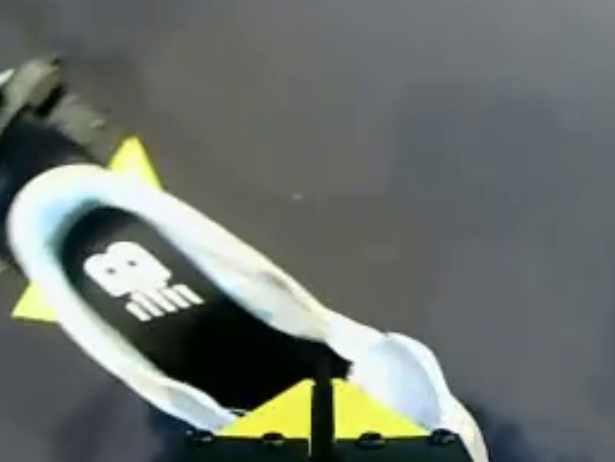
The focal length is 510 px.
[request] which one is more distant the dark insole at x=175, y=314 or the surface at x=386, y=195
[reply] The surface at x=386, y=195
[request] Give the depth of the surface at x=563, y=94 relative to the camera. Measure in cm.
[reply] 37.7cm
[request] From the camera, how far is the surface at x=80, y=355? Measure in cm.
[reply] 28.3cm
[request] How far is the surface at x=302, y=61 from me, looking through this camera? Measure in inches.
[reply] 13.4in
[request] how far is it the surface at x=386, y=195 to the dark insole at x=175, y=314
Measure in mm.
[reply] 160mm
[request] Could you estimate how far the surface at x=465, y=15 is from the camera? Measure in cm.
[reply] 37.2cm
